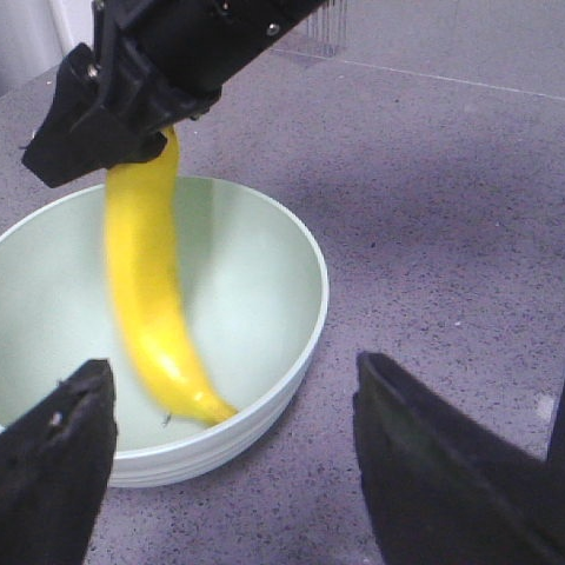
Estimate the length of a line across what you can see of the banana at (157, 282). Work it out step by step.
Real size: about 13.7 cm
Opposite edges: (132, 164), (187, 417)
Size in pixels = sqrt((187 - 132)^2 + (417 - 164)^2) = 259 px
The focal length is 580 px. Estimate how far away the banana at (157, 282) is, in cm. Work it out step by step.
Depth = focal length * real size / size in pixels = 580 * 13.7 / 259 = 30.7 cm
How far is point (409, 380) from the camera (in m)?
0.10
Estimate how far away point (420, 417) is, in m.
0.09
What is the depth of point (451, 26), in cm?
74.3
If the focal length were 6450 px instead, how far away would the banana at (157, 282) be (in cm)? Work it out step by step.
Depth = focal length * real size / size in pixels = 6450 * 13.7 / 259 = 341.2 cm
